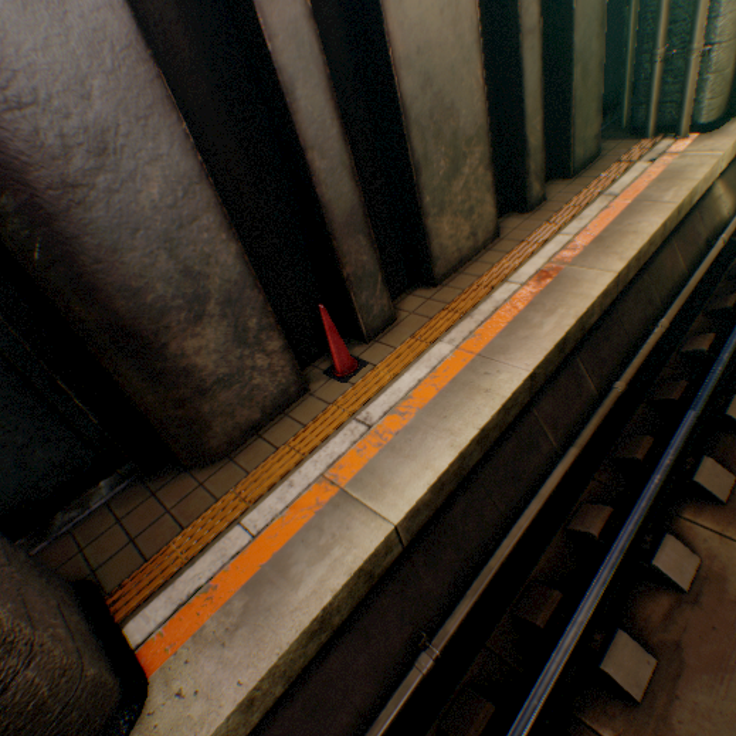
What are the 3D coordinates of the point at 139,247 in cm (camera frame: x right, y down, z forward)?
(-166, -88, 349)

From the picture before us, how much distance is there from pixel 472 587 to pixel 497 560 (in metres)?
0.33

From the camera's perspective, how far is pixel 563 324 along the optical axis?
4731 millimetres

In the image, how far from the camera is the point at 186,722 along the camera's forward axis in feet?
9.09

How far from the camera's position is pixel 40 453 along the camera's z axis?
13.9 ft

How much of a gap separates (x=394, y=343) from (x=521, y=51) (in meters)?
4.17

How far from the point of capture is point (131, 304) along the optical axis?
140 inches

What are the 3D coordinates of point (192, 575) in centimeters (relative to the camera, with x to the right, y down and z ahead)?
(-134, 160, 357)

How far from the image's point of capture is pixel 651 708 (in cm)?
306

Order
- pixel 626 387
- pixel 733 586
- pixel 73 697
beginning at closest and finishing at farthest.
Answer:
pixel 73 697
pixel 733 586
pixel 626 387

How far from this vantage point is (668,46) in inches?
296

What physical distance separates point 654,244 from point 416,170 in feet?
11.2

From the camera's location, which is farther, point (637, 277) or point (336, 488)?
point (637, 277)

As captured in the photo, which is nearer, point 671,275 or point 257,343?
point 257,343

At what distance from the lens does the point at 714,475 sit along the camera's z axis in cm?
412

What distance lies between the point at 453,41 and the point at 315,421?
4381 millimetres

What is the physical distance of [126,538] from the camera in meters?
4.06

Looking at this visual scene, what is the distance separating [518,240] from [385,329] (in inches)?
101

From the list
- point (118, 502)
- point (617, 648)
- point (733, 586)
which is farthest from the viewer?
point (118, 502)

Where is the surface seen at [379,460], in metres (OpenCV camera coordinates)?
(0.11, 0.81, 3.97)

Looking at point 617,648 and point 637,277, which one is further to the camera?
point 637,277

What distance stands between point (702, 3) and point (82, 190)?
8.96 m

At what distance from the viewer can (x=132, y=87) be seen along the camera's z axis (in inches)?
126
